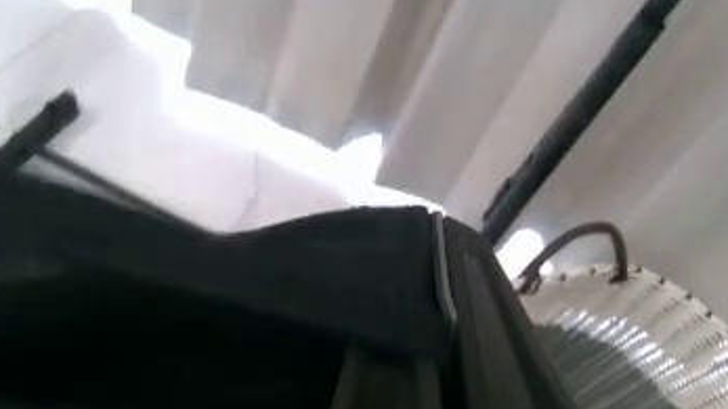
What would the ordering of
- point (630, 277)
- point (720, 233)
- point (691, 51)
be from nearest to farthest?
1. point (630, 277)
2. point (691, 51)
3. point (720, 233)

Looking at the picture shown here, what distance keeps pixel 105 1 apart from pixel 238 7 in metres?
0.360

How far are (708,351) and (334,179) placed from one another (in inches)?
29.13

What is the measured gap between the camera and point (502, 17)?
3.397 ft

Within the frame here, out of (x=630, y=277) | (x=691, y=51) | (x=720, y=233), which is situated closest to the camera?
(x=630, y=277)

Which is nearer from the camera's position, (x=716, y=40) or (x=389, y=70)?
(x=716, y=40)

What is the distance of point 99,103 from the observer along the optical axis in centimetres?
127.2

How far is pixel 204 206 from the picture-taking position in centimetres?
120.9

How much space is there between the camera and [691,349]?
82.9 cm

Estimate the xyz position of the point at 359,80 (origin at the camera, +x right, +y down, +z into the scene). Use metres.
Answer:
(-0.008, -0.223, 1.251)

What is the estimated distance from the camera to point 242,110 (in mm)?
1359

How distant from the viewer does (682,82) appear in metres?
1.013

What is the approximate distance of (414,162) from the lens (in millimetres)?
1311

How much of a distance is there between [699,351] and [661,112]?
40.7 cm

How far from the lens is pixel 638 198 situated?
1.191 meters

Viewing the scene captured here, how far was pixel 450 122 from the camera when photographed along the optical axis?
1.207 m

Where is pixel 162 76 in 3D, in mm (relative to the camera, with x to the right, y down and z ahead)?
(-396, -249, 1350)

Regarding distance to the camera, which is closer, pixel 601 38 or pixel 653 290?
pixel 653 290

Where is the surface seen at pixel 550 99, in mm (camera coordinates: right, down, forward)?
(296, -165, 1083)

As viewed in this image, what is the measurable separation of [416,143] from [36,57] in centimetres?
73.0

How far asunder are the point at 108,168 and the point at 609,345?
0.875 m

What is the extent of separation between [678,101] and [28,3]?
47.54 inches

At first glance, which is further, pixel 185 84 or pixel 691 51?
pixel 185 84
